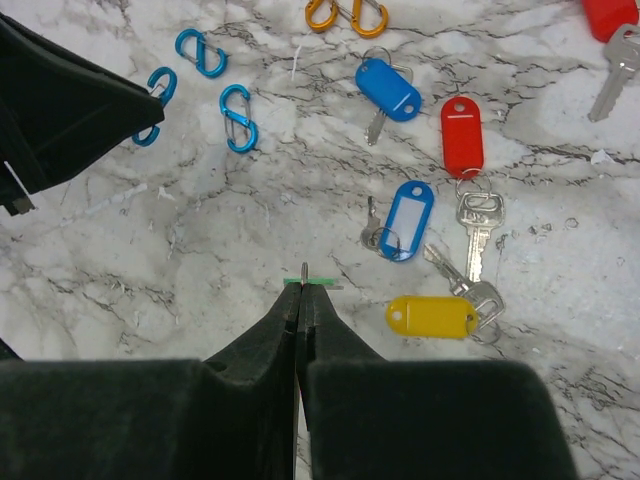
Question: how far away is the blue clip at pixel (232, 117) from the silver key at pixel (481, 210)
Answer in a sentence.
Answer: That's roughly 6.9 inches.

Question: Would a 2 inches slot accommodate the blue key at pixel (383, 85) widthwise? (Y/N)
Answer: Y

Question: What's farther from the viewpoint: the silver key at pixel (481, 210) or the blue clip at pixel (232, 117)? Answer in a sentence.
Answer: That would be the blue clip.

